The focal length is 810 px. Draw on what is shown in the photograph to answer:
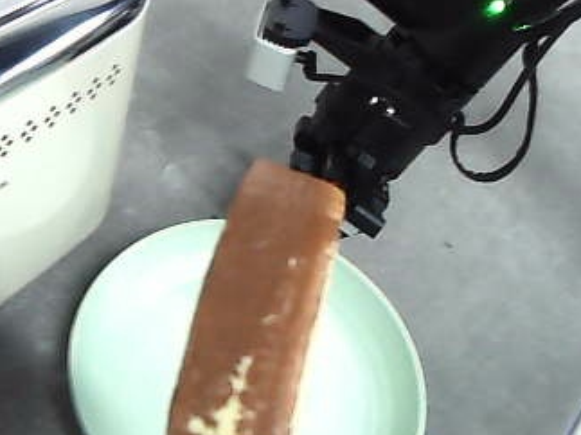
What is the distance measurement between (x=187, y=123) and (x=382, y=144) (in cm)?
18.2

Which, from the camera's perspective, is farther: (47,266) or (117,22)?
(47,266)

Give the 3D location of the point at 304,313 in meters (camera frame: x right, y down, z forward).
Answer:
(0.002, 0.013, 0.107)

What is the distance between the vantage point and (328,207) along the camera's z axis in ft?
0.41

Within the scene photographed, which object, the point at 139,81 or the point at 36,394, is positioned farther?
the point at 139,81

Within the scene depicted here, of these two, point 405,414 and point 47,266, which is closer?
point 47,266

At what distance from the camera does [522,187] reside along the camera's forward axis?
2.126ft

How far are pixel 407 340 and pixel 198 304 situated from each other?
416mm

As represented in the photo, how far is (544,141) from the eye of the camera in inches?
27.21

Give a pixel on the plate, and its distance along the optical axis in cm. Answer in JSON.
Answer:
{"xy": [358, 392], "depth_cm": 48.6}

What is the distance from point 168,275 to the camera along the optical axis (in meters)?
0.49

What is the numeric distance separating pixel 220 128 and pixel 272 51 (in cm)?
14.5

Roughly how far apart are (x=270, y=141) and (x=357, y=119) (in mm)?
155

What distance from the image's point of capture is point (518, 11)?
385 millimetres

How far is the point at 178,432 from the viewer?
9.6 cm

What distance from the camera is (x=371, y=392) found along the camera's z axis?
0.49 m

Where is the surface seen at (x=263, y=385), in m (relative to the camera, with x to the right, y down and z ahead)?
(-0.003, 0.020, 0.097)

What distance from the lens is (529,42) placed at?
40.9cm
